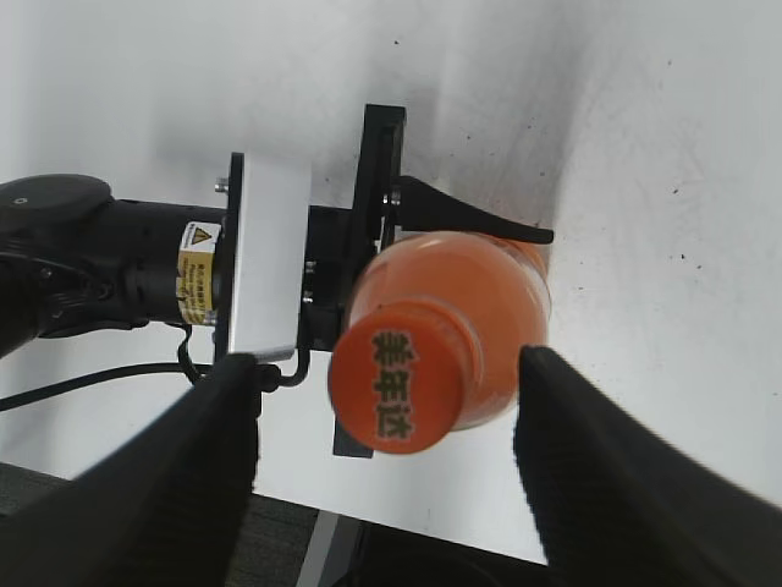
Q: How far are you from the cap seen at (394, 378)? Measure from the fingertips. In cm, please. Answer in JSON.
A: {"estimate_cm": 0.4}
